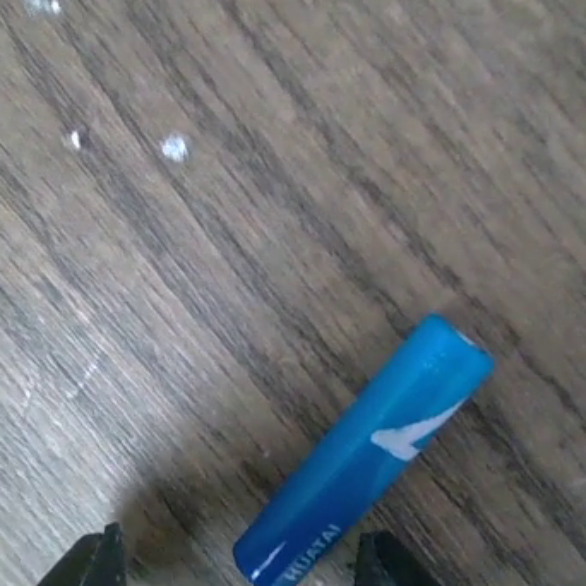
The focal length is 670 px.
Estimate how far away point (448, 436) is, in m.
0.091
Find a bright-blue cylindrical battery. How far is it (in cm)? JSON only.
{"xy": [437, 367], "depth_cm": 8.0}
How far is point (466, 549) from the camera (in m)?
0.093
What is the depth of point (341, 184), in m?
0.087
